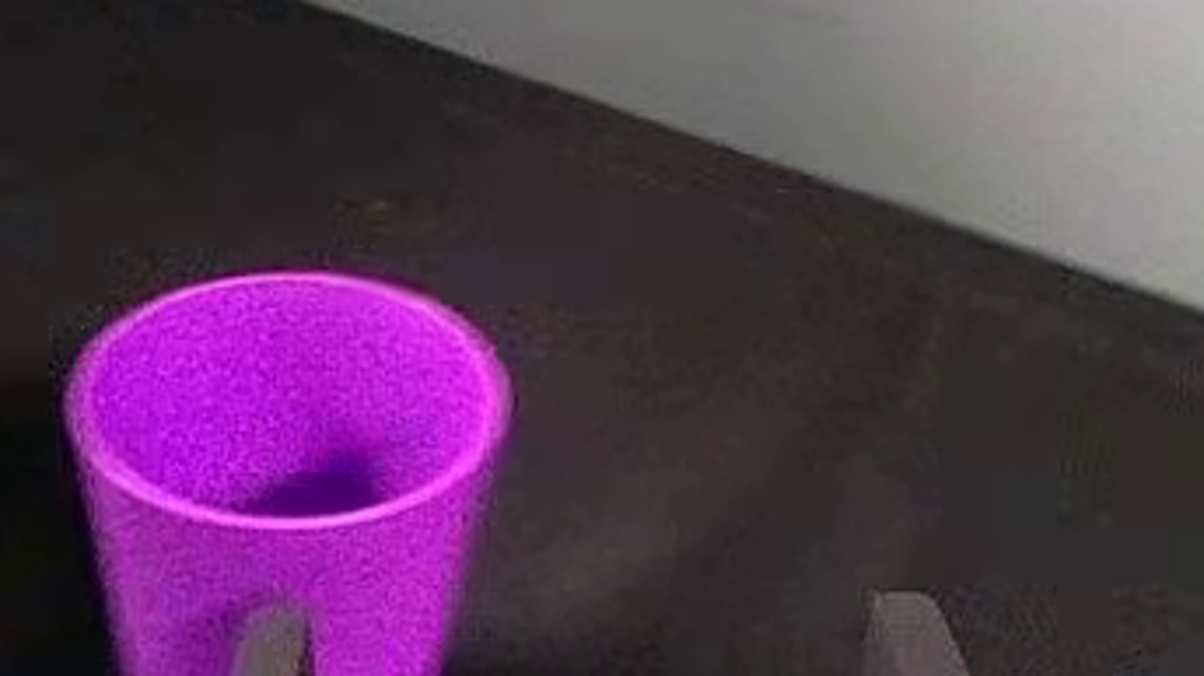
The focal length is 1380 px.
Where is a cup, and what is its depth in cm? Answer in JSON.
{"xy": [281, 432], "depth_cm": 25.4}
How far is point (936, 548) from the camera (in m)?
0.320
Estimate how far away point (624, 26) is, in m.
0.867
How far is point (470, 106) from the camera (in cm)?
51.1
